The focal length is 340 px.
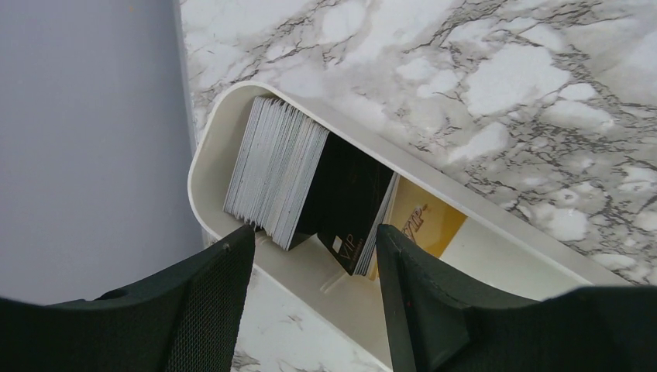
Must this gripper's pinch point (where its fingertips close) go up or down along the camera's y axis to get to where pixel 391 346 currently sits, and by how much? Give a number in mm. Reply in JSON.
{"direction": "down", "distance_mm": 39}

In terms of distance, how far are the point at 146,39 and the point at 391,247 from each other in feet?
1.05

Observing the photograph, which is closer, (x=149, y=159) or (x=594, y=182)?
(x=594, y=182)

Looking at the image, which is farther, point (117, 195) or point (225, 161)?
point (117, 195)

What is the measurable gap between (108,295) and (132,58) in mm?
299

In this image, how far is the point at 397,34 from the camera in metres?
0.24

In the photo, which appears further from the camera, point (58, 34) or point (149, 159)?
point (149, 159)

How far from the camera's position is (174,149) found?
339 millimetres

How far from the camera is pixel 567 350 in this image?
3.8 cm

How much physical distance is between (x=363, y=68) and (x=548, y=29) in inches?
4.64

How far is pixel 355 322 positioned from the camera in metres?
0.19

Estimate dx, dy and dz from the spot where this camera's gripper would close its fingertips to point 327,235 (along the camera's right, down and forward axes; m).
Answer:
(0.004, 0.015, 0.100)

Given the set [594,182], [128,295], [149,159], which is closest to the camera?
[128,295]

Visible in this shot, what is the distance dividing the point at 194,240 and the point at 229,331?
26.8 centimetres

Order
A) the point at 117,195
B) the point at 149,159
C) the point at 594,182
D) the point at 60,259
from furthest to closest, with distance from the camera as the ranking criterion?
the point at 149,159
the point at 117,195
the point at 60,259
the point at 594,182

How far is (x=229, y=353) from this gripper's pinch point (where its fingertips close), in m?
0.06

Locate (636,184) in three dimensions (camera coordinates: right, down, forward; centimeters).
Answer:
(17.8, -0.3, 19.4)

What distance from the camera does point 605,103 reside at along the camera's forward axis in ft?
0.64

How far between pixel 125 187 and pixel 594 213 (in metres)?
0.35

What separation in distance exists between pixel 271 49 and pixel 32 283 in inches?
9.56

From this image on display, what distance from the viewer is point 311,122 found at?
206 millimetres

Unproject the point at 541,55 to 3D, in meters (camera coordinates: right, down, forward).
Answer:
(0.129, -0.083, 0.204)

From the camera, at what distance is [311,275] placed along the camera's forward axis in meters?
0.22

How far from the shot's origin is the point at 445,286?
0.08 meters

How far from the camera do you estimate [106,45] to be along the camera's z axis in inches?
11.13

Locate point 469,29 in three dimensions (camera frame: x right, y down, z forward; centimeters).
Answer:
(9.0, -10.5, 21.8)

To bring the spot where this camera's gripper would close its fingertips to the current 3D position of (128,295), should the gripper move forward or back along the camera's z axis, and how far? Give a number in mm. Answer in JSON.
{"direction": "back", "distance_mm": 76}
